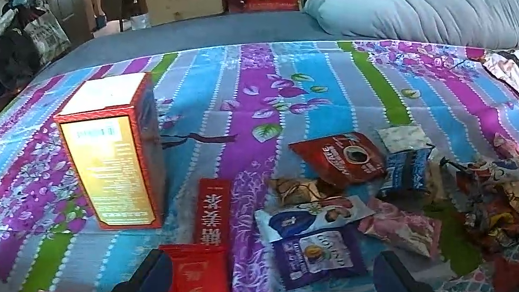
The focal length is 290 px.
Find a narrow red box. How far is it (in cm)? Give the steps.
Position in the image: (213, 214)
Opposite edges: (196, 211), (230, 214)
Size in the image = sqrt((230 - 196)^2 + (214 - 211)^2) = 34 px
Real size ≈ 3.4 cm
Depth = focal length * real size / size in the image = 290 * 3.4 / 34 = 29.0 cm
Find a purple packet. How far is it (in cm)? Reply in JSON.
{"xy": [318, 255], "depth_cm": 23.8}
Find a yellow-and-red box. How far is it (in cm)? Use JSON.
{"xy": [113, 155], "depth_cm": 21.2}
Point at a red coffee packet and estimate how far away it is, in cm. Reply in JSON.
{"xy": [338, 158], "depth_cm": 34.2}
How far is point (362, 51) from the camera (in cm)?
63.1
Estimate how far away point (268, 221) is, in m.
0.26
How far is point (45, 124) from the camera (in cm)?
44.1
